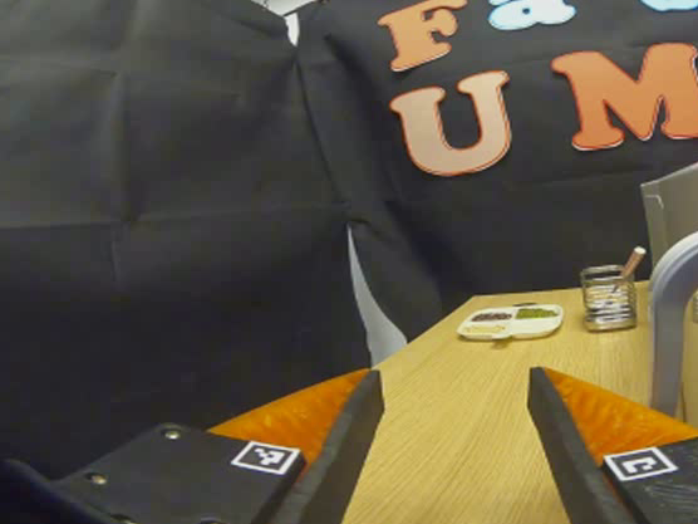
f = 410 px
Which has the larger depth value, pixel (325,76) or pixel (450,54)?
pixel (325,76)
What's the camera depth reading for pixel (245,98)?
1050 mm
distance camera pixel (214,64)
987 mm
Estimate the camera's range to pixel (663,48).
620 mm
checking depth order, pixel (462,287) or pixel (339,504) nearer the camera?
pixel (339,504)
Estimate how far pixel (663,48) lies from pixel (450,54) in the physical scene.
603 mm
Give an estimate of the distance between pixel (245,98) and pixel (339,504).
1167 mm
